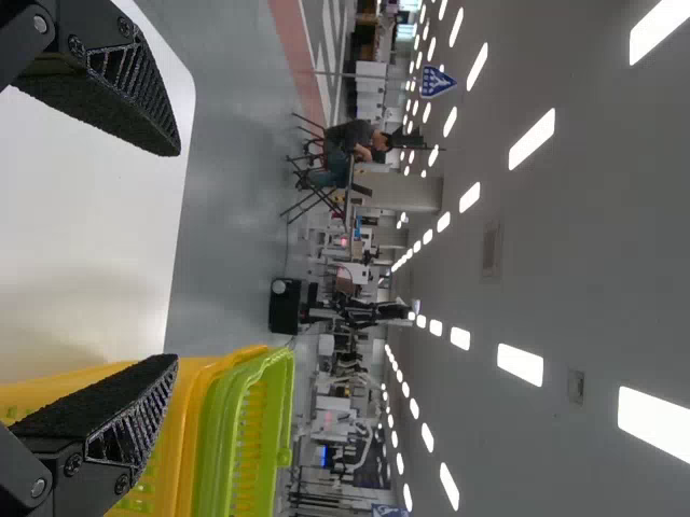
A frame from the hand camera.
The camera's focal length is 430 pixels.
sensor-to-point [608, 204] distance:
310 cm
point [418, 231] distance from lens:
919 cm
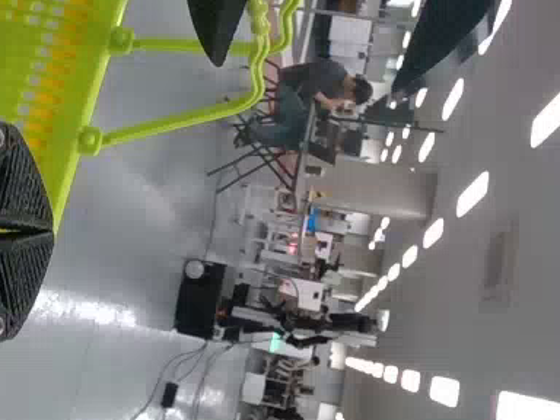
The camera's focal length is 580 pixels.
sensor-to-point [212, 238] distance:
525 cm
point [105, 279] distance from lens:
291 cm
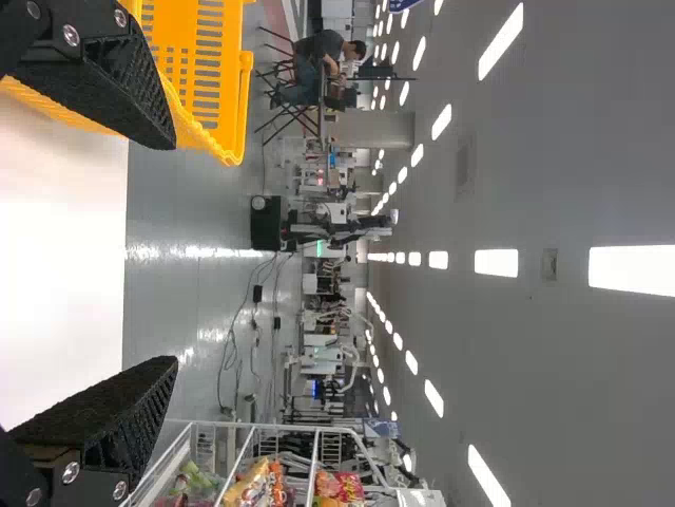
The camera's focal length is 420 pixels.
sensor-to-point [32, 311] distance:
43 cm
point [546, 131] distance from lens:
353 cm
